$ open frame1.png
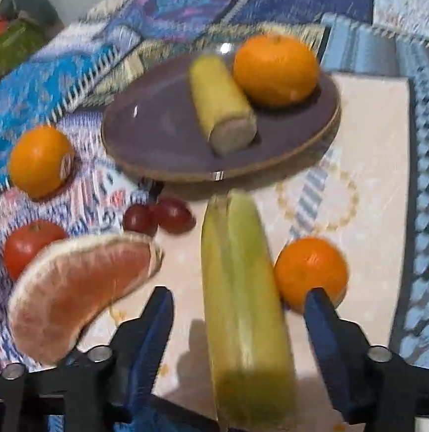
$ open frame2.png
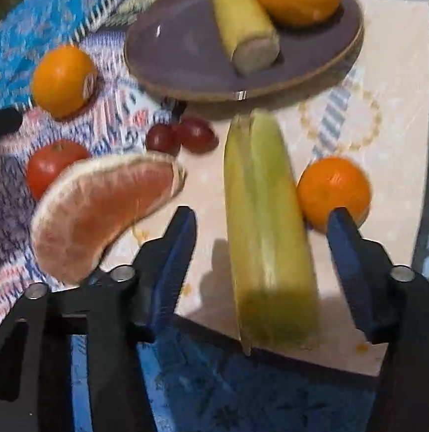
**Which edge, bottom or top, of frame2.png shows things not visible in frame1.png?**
bottom

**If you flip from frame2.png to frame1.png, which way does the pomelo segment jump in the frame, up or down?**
down

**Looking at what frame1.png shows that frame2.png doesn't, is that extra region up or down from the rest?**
up

